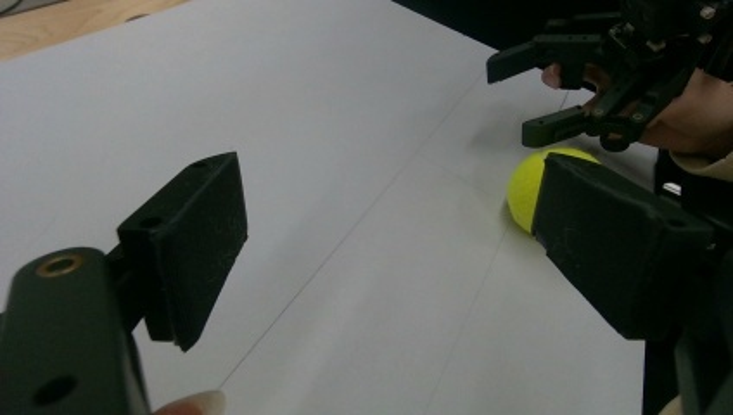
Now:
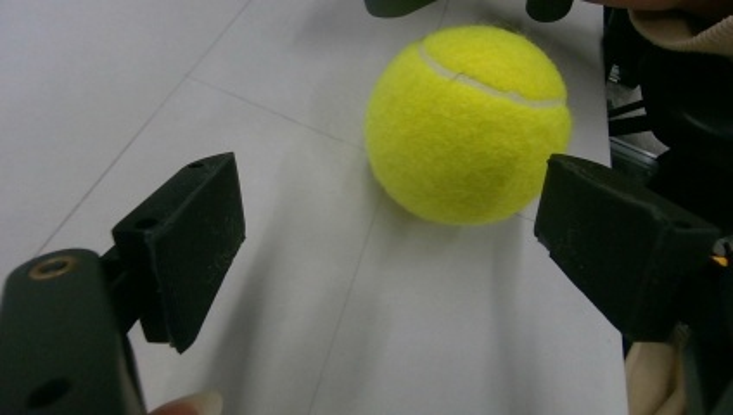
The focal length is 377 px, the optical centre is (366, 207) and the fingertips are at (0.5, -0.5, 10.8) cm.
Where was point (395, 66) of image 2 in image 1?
[520, 166]
